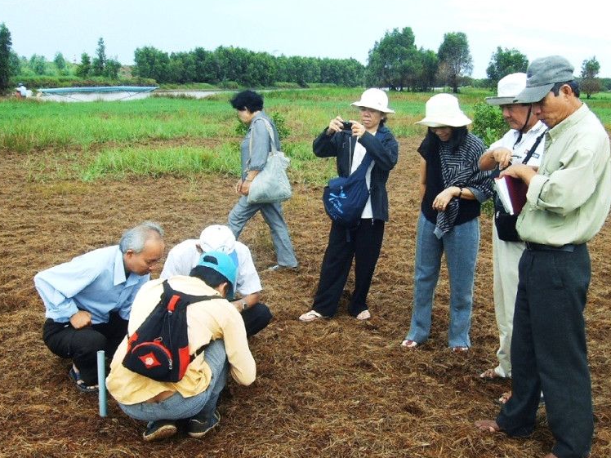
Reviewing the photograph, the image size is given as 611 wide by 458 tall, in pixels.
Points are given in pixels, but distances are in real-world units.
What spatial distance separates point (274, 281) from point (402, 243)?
5.91ft

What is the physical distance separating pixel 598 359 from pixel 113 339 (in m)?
3.05

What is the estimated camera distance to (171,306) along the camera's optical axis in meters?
2.47

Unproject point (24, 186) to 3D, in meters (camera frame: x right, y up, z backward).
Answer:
(-4.16, 0.63, -8.59)

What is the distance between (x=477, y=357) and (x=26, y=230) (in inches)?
200

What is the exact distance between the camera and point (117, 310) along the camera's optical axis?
3362mm

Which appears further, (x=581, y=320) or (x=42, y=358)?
(x=42, y=358)

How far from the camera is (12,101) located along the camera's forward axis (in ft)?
87.0

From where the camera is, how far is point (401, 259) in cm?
564

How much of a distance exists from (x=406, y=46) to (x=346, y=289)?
200 ft

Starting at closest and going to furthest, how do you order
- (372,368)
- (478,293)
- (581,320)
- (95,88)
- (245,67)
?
(581,320)
(372,368)
(478,293)
(95,88)
(245,67)

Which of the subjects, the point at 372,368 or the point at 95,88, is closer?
the point at 372,368

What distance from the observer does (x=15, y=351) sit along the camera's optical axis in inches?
145

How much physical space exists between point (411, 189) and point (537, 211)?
691 centimetres

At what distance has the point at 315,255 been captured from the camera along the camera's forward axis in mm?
5701

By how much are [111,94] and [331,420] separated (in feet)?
156

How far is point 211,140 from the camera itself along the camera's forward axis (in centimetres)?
1416

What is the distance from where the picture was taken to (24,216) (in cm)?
700

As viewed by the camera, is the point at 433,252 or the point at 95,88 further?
the point at 95,88

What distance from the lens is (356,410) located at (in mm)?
3012

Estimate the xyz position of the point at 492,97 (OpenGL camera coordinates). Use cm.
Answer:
(95, 66, -281)

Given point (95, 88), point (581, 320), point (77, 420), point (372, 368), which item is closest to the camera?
point (581, 320)

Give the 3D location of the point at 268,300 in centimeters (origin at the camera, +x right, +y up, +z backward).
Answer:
(-30, -57, -459)
